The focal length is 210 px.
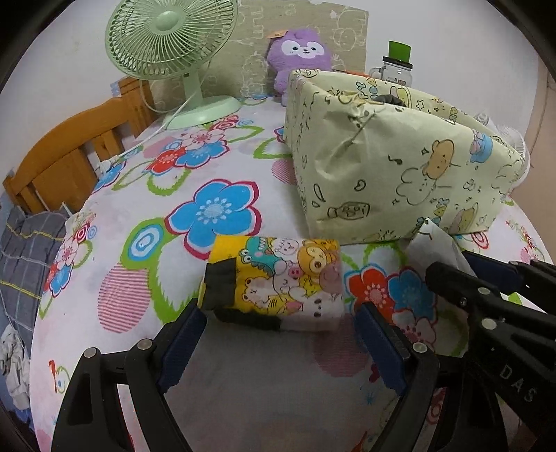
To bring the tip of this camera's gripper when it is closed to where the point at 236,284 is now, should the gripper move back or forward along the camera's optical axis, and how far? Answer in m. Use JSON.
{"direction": "back", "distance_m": 0.026}

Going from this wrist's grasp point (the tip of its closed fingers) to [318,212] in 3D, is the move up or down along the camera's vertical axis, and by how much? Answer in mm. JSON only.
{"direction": "up", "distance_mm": 52}

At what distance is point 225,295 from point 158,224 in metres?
0.11

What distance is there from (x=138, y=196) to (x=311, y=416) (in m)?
0.25

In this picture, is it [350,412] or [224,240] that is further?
[224,240]

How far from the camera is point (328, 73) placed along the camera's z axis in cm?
16.2

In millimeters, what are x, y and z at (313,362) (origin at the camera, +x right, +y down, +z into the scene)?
(18, 64, 100)

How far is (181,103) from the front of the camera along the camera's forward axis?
0.42 metres

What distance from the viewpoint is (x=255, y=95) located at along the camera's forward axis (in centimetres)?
44.6

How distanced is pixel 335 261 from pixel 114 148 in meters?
0.67

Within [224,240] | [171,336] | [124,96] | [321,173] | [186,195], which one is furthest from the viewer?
[124,96]

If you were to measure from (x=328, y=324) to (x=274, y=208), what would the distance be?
10.8 cm

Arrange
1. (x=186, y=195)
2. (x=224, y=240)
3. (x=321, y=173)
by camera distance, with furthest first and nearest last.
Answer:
(x=186, y=195) → (x=224, y=240) → (x=321, y=173)

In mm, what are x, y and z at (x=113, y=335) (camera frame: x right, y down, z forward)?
(-115, 64, 104)

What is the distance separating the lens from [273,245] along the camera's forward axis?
119 millimetres

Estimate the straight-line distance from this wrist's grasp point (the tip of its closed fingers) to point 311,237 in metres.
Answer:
0.05

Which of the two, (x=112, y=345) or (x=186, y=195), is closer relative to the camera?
(x=112, y=345)

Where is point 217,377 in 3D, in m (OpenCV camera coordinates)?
(-0.034, 0.072, 0.095)

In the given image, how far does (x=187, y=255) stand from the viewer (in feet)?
0.48

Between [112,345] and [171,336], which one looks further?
[112,345]

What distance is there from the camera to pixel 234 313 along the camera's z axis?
0.318 ft

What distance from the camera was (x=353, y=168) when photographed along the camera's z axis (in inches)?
3.42

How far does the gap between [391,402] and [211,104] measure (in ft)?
1.64

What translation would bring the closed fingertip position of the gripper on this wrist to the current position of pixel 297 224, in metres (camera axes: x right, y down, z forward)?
(0.013, -0.049, 0.032)

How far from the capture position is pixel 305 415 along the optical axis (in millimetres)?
82

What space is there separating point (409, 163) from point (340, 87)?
5.99 inches

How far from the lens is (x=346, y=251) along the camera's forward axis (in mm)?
144
